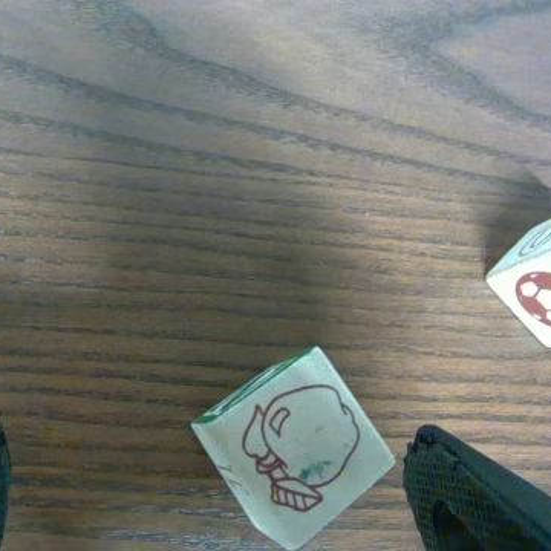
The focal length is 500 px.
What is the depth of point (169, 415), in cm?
12.9
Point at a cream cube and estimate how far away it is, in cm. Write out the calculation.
Position in the image: (288, 435)
Endpoints: (233, 491), (359, 406)
Span in the image = sqrt((359 - 233)^2 + (491 - 406)^2) = 152 px
Real span: about 3.2 cm
Depth = focal length * real span / span in the image = 500 * 3.2 / 152 = 10.5 cm
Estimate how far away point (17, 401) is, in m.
0.124
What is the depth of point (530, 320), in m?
0.153
